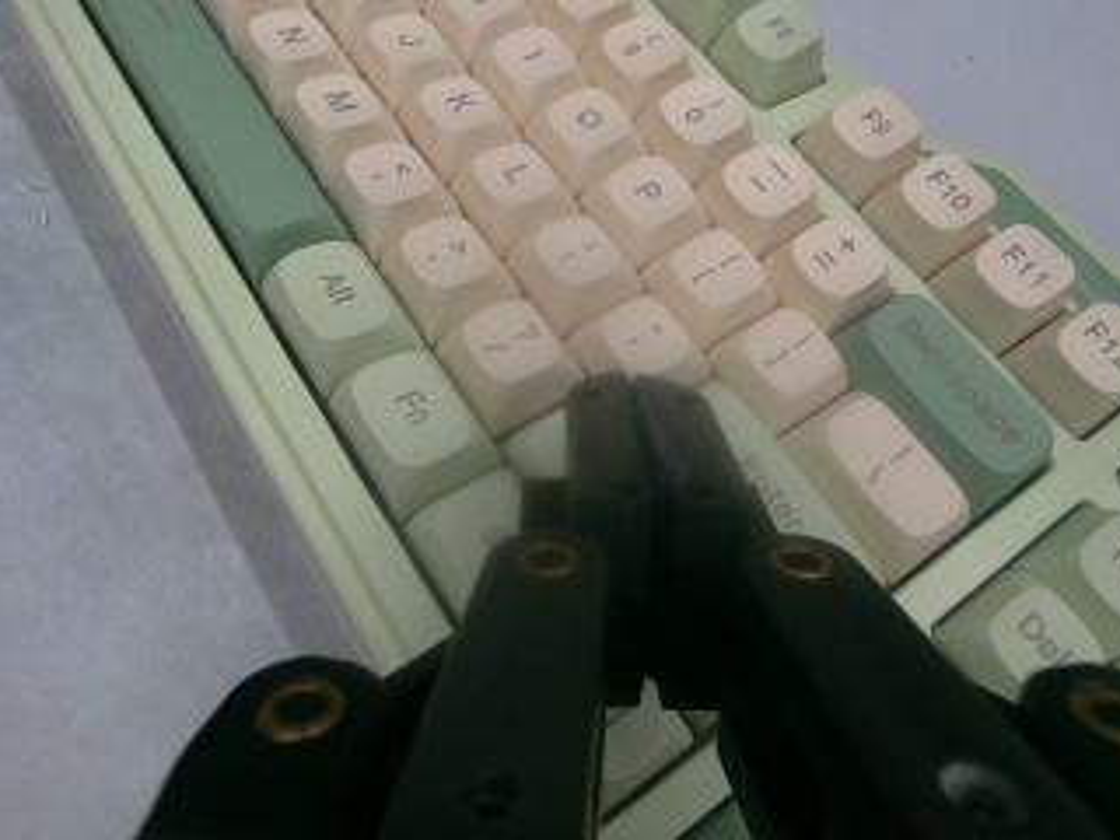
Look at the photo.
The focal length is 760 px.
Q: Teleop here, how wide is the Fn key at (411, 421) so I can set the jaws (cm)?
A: 1.6 cm
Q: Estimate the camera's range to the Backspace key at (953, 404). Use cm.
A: 11.9 cm
